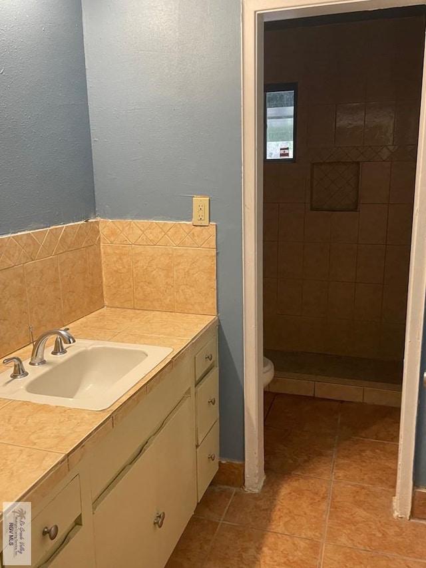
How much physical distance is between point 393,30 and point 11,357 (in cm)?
295

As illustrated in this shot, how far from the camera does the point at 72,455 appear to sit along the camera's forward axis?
1157mm

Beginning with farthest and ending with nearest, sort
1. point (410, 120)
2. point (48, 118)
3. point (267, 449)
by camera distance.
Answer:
point (410, 120), point (267, 449), point (48, 118)

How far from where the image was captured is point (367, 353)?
12.0ft

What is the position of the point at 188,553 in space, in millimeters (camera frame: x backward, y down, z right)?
(-1979, 1045, -94)

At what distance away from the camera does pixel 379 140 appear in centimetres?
336

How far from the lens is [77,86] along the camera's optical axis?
6.84 ft

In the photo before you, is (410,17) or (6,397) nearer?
(6,397)

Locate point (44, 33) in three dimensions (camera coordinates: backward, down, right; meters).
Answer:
(-1.87, -0.91, -0.62)

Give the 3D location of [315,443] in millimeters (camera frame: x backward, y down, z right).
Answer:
(-2748, 856, 550)

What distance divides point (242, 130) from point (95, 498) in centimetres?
140

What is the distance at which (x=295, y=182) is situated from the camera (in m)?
3.61

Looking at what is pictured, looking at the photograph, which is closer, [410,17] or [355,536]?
[355,536]

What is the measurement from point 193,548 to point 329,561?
52 cm

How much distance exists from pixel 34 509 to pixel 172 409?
2.50 feet

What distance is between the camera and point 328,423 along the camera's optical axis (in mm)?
2953

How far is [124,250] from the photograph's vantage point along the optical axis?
2.28 metres

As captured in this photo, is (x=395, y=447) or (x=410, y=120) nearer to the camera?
(x=395, y=447)

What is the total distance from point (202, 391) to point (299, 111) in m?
2.27

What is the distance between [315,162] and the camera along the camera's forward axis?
3.54m

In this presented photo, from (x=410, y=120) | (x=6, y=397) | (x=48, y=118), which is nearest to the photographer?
(x=6, y=397)

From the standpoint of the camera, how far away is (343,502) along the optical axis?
7.46ft

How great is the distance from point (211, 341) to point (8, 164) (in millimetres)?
1023
